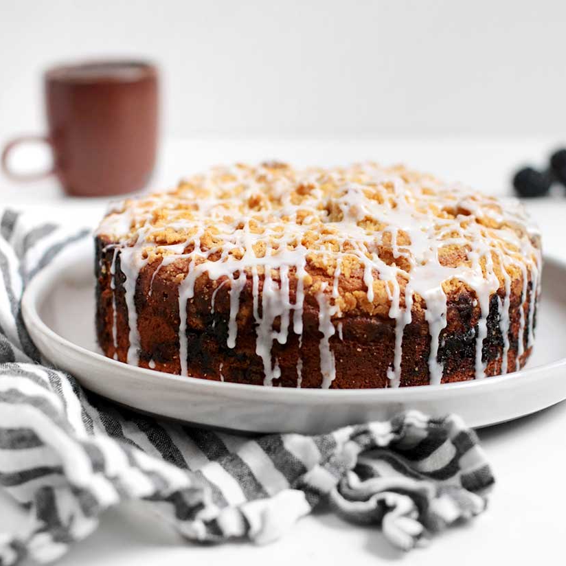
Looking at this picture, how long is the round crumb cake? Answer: 20.5 cm
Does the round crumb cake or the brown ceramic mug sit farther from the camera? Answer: the brown ceramic mug
